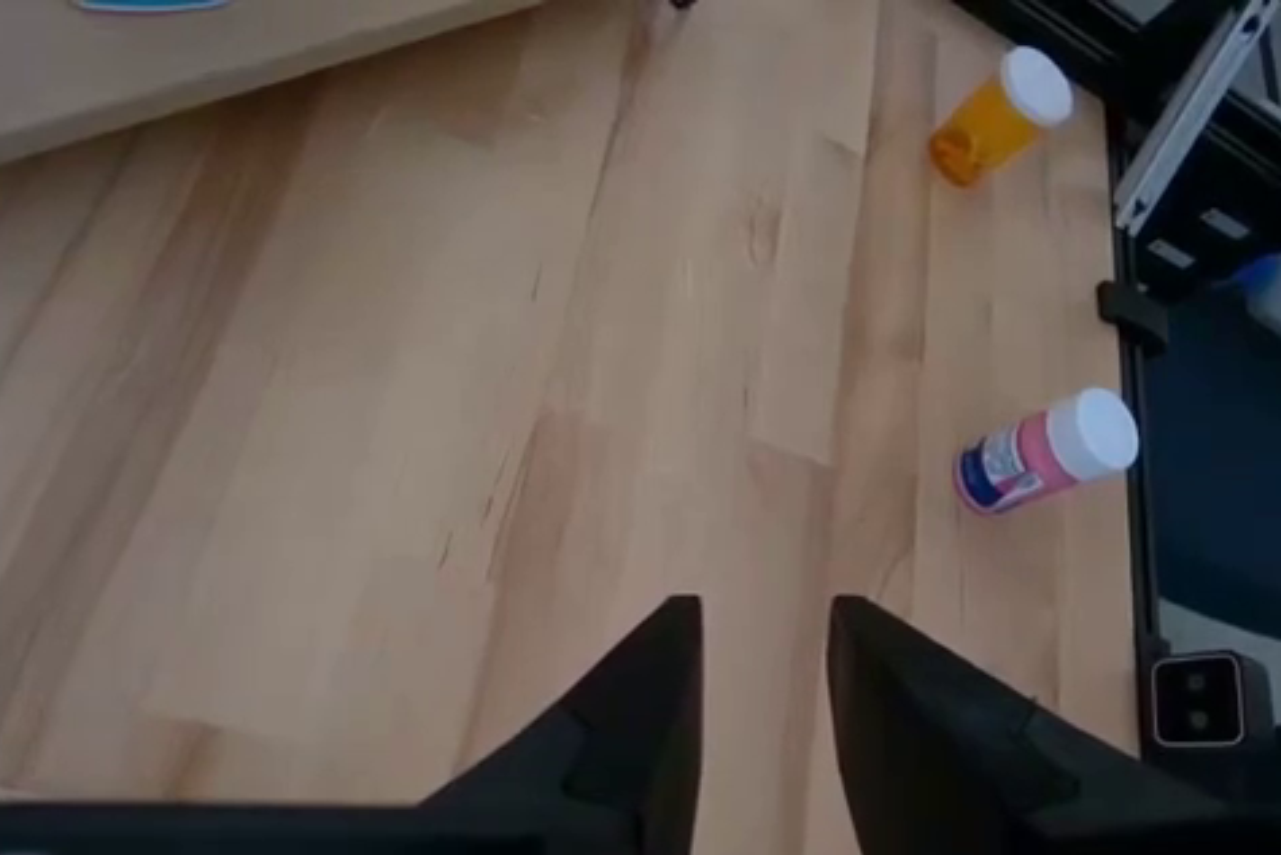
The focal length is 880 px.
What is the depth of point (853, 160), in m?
0.468
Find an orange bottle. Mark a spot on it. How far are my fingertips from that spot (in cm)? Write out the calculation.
Where the fingertips would meet: at (780, 645), depth ≈ 11.0 cm
Orange bottle: at (1020, 106), depth ≈ 45.1 cm
Forward = object depth - fingertip depth = 45.1 - 11.0 = 34.1 cm
Right of the fingertips ≈ 15.7 cm
Down from the fingertips ≈ -22.0 cm
Straight-line distance = sqrt(forward^2 + right^2 + down^2) = sqrt(34.1^2 + 15.7^2 + (-22.0)^2) = 43.5 cm
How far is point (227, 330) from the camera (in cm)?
29.5
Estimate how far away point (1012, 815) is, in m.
0.060
